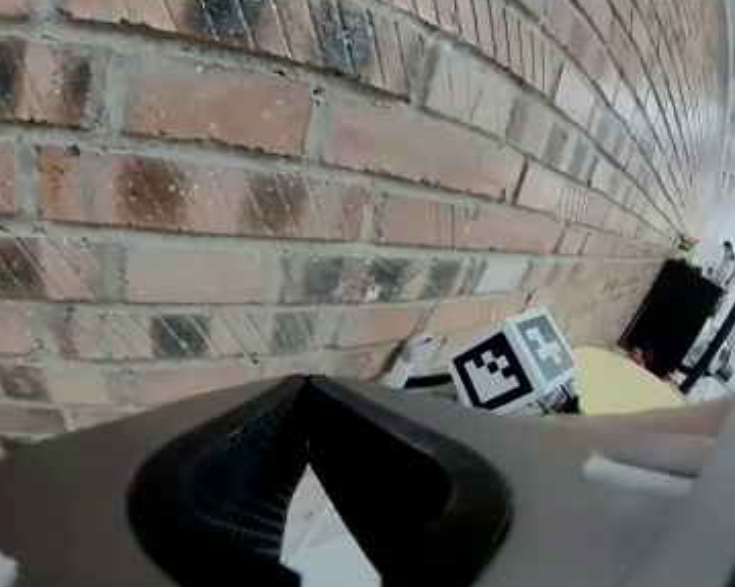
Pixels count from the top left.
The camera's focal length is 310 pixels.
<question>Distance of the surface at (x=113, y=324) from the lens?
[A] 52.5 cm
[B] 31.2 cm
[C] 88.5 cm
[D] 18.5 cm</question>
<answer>[D] 18.5 cm</answer>
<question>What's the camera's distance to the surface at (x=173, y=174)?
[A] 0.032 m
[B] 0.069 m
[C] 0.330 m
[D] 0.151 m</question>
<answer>[D] 0.151 m</answer>
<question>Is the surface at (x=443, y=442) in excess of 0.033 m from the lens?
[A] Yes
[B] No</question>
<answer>[A] Yes</answer>
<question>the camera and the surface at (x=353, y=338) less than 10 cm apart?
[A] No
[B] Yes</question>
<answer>[A] No</answer>
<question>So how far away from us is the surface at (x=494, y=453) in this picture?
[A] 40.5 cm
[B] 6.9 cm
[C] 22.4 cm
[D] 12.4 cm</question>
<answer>[B] 6.9 cm</answer>
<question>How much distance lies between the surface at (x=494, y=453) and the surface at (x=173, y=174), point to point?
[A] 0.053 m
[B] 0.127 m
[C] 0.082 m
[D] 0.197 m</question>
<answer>[D] 0.197 m</answer>
